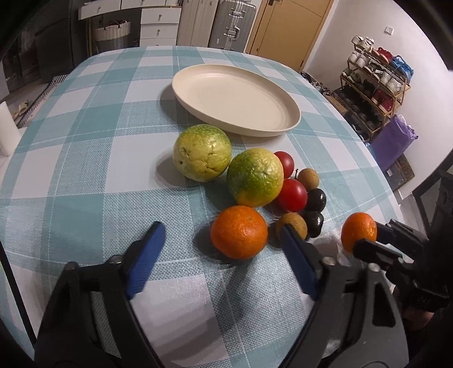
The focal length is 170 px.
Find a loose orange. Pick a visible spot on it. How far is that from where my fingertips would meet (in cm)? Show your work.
Where the fingertips would meet: pixel (222, 223), depth ≈ 13.1 cm
Loose orange: pixel (239, 232), depth ≈ 11.1 cm
Forward = object depth − fingertip depth = 11.1 − 13.1 = -2.0 cm
Right of the fingertips ≈ 1.2 cm
Down from the fingertips ≈ 0.2 cm
Total distance = √(forward² + right² + down²) = √((-2.0)² + 1.2² + 0.2²) = 2.3 cm
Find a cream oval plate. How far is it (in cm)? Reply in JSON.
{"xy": [294, 119], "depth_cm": 24.6}
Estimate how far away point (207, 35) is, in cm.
130.4
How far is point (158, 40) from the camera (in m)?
1.248
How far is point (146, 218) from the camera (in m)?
0.134
